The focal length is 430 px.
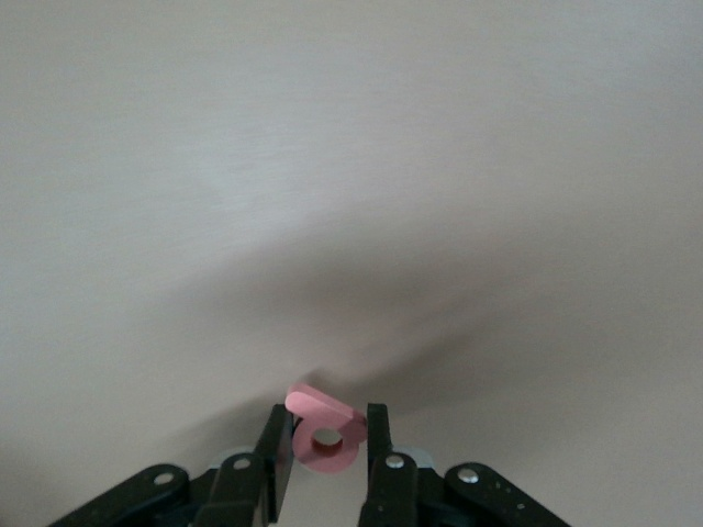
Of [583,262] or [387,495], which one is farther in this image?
[583,262]

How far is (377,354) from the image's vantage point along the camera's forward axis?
180mm

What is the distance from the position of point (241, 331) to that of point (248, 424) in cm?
4.0

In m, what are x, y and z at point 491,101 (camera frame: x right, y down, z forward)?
(0.056, -0.068, 0.173)

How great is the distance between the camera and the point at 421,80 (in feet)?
0.558

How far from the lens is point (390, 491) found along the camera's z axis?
0.331 feet

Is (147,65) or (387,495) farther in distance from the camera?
(147,65)

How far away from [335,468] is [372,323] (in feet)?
0.188

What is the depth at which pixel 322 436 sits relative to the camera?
0.173 m

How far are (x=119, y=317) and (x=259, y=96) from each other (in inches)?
4.14

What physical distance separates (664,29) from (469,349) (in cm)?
15.6

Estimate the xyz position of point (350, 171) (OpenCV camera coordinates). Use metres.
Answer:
(-0.002, -0.039, 0.172)

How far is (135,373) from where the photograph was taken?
17.3cm

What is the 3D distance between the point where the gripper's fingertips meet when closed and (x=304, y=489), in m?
0.040

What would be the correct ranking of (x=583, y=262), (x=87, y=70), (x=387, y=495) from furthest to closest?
(x=583, y=262) → (x=87, y=70) → (x=387, y=495)

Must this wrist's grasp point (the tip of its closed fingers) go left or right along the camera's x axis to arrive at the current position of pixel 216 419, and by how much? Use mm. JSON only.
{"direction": "left", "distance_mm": 48}

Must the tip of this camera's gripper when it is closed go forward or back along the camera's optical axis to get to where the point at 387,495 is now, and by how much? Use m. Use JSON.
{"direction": "back", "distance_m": 0.067}

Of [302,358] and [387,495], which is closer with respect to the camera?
[387,495]

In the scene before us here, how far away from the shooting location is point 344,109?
169 millimetres

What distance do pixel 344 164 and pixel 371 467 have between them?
0.365 ft

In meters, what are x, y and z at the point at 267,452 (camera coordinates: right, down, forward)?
(-0.026, 0.055, 0.126)

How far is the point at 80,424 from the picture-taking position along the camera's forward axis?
0.174 meters

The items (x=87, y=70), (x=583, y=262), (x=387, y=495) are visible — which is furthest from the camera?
(x=583, y=262)

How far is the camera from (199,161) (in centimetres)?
16.7

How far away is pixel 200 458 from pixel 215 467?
59 mm

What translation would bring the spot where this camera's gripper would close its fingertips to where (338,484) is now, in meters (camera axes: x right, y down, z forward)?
(0.003, 0.032, 0.020)

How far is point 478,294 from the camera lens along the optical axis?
0.181 m
